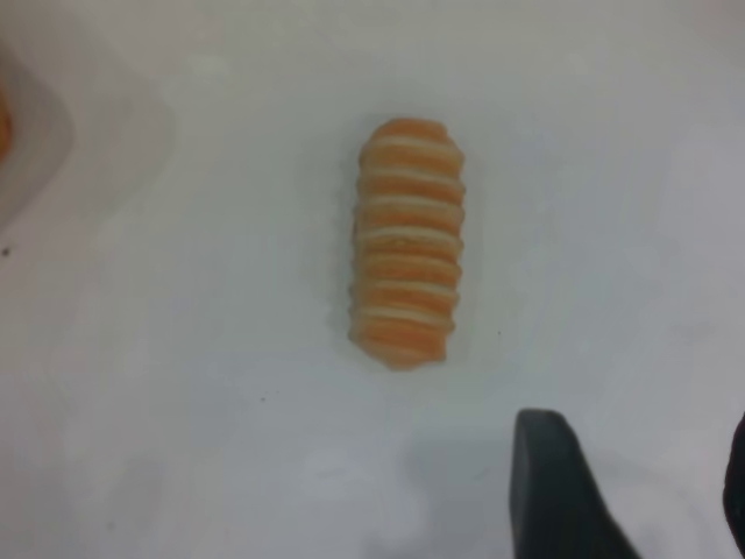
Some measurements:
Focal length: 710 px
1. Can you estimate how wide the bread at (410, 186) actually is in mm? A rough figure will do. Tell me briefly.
Looks like 62 mm.
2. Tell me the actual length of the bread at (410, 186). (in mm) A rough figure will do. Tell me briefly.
148 mm or so.
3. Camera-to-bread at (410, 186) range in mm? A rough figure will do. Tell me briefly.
The bread at (410, 186) sits about 402 mm away.
